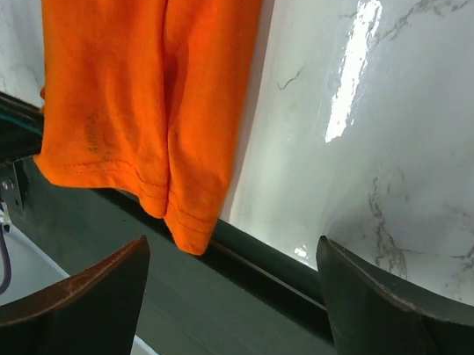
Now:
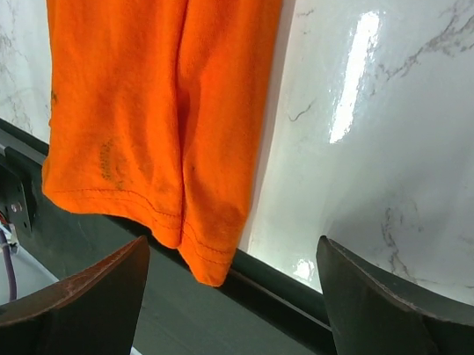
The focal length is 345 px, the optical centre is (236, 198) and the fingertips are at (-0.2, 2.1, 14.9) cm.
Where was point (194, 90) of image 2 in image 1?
[181, 54]
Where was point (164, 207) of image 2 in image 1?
[150, 177]
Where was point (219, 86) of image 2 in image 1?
[204, 50]
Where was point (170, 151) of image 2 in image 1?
[155, 119]
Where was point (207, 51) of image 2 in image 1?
[194, 13]
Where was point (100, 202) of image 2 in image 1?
[88, 175]
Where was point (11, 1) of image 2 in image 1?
out of view
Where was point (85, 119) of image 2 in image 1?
[71, 90]
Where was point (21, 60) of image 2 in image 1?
[10, 32]
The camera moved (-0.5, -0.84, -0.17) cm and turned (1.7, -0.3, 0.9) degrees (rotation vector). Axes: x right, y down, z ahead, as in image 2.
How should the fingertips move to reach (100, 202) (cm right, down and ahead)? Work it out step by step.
Match in image 1: (88, 175)
Lens distortion: small
Corrected for the turn = (88, 175) rotated by (-1.7, 0.3, -0.9) degrees = (90, 188)
Shift in y = 188 − 202 = -14 px
Pixels from centre = 188 − 198 = -10 px
Depth = (focal length × move down − pixels from centre × move ahead) / shift = (345 × (-0.84) − (-10) × (-0.17)) / (-14) = (-289.8 − 1.7) / (-14) = -291.5 / (-14) = 20.8 cm
Right of the camera = (x − centre x) × depth / focal length = (100 − 236) × 20.8 / 345 = -8.2 cm
Down from the camera = (y − centre y) × depth / focal length = (202 − 198) × 20.8 / 345 = 0.2 cm
From the fingertips = (right, down, depth) − fingertips = (-8.2, 0.2, 20.8) − (-0.2, 2.1, 14.9) = (-8.0, -1.9, 5.9) cm
Between the fingers? no
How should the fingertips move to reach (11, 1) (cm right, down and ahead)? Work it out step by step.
Match in image 1: out of view, so can't triangulate
Depth ≈ 24.3 cm
Right of the camera ≈ -16.1 cm
Down from the camera ≈ -14.1 cm
From the fingertips = (right, down, depth) − fingertips = (-16.1, -14.1, 24.3) − (-0.2, 2.1, 14.9) = (-15.9, -16.2, 9.4) cm
Between the fingers? no
